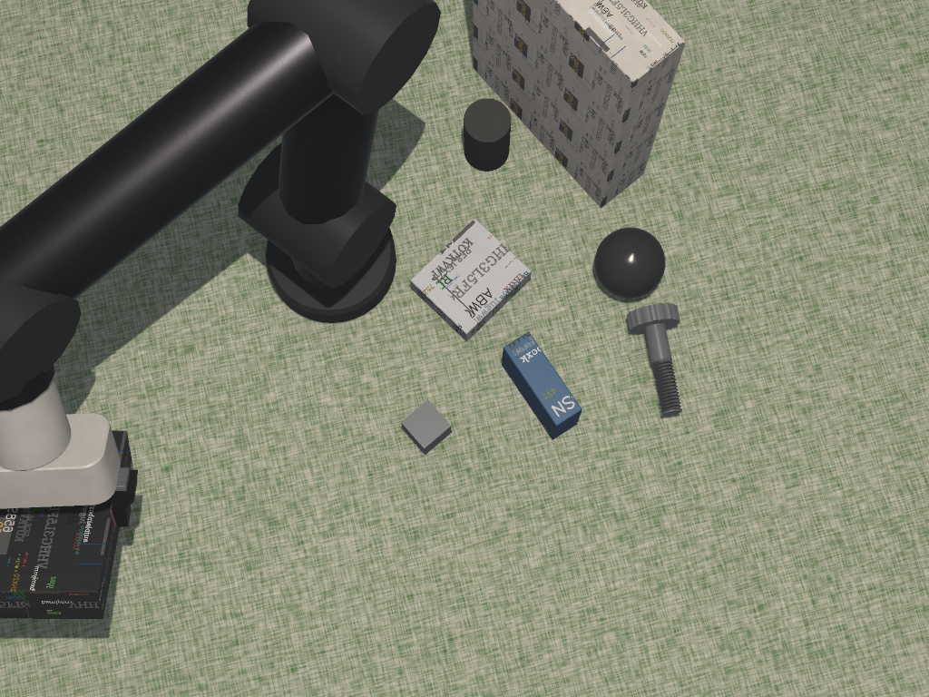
Prompt: What depth would a depth sensor at the camera report for the block near (426, 427)?
Response: Seen from the camera, the block near (426, 427) lies at a depth of 1.30 meters.

Prompt: How far does the box near (471, 279) sit from the block near (426, 427)?
Response: A string stretched from the block near (426, 427) to the box near (471, 279) would measure 0.15 meters.

Prompt: Which lies at a shorter distance from the camera: the spot at (339, 312) or the spot at (632, 53)?
Response: Of the two, the spot at (339, 312) and the spot at (632, 53), the one nearest the camera is the spot at (632, 53).

